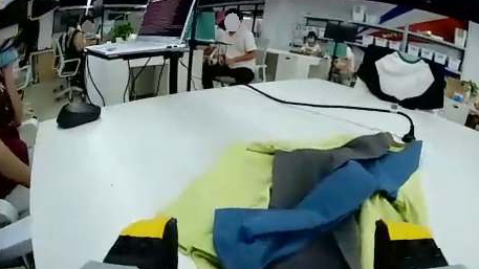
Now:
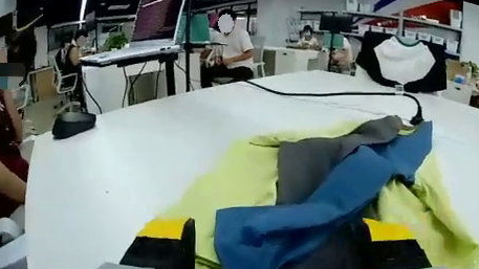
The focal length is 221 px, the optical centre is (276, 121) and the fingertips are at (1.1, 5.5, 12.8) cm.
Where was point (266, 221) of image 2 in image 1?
[259, 222]
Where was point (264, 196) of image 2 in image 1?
[258, 200]
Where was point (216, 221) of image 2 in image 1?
[215, 219]
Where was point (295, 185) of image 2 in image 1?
[286, 192]
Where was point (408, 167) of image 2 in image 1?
[392, 184]
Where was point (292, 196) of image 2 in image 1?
[283, 201]
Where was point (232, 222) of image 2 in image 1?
[229, 221]
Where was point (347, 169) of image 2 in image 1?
[335, 180]
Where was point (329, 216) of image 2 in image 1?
[313, 222]
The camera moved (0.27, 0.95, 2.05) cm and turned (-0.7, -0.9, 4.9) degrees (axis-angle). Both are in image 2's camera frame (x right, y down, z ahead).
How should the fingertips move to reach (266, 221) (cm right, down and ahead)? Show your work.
Match in image 1: (259, 222)
Lens distortion: small
With the camera's turn undone = (259, 222) rotated by (0.7, 0.9, -4.9) degrees = (271, 220)
Disparity in x = 271 - 266 = 5 px, too small to triangulate
Depth by eye: about 13.9 cm
Right of the camera: about -0.7 cm
Down from the camera: about 6.8 cm
From the fingertips = (right, down, depth) - fingertips = (-0.7, 6.8, 13.9) - (1.1, 5.5, 12.8) = (-1.8, 1.3, 1.1) cm
Would the fingertips close on that exact spot? maybe
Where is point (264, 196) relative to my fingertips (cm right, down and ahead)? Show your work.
Match in image 1: (258, 200)
Lens distortion: small
With the camera's turn undone = (258, 200) rotated by (0.7, 0.9, -4.9) degrees = (268, 198)
Disparity in x = 268 - 264 = 4 px, too small to triangulate
Depth by eye: about 17.8 cm
Right of the camera: about -1.0 cm
Down from the camera: about 6.3 cm
From the fingertips = (right, down, depth) - fingertips = (-1.0, 6.3, 17.8) - (1.1, 5.5, 12.8) = (-2.1, 0.8, 5.0) cm
Would the fingertips close on that exact spot? no
